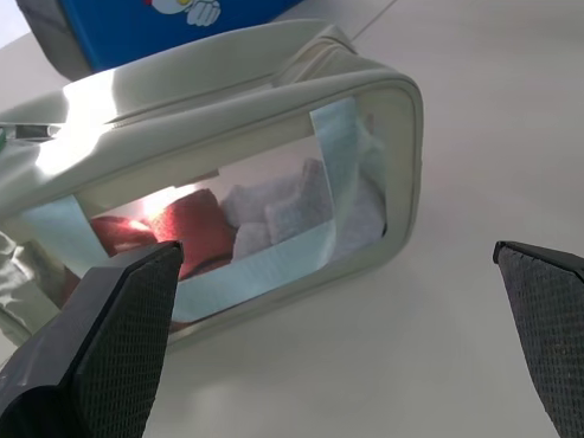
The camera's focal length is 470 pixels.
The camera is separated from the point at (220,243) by 312 mm.
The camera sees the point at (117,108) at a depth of 239 mm.
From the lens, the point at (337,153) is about 239 mm away.
